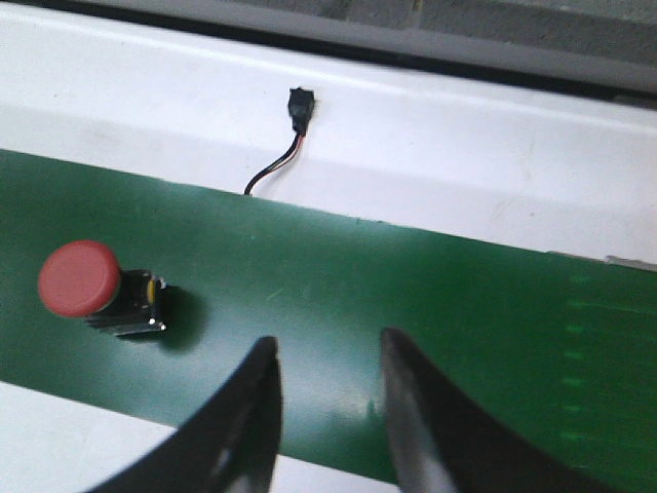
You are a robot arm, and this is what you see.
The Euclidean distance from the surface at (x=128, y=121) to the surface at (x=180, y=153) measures 5.8 centimeters.
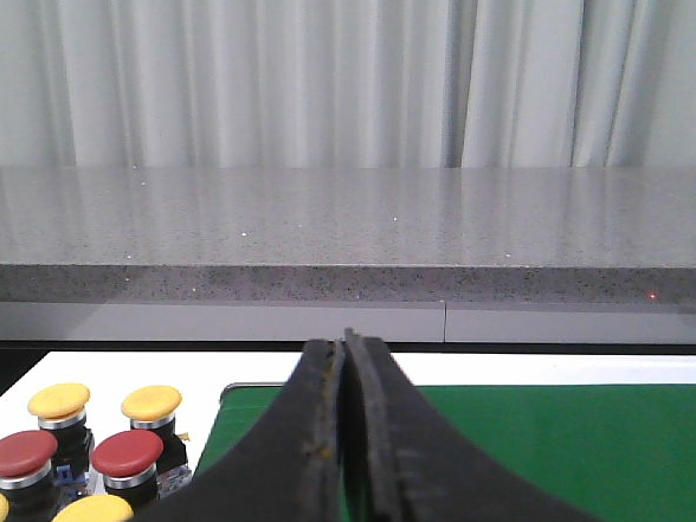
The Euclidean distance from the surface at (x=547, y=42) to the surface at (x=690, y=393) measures 72.4 centimeters.
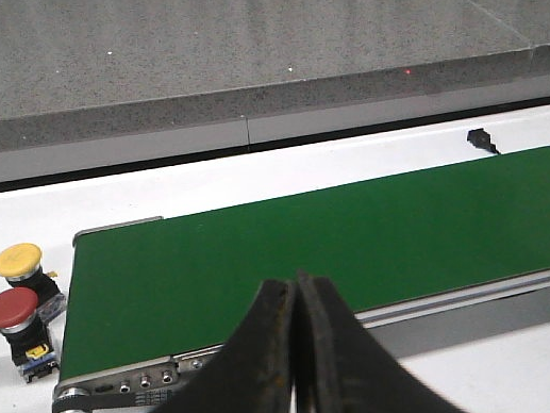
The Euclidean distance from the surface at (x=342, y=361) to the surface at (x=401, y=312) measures 33.2 centimeters.
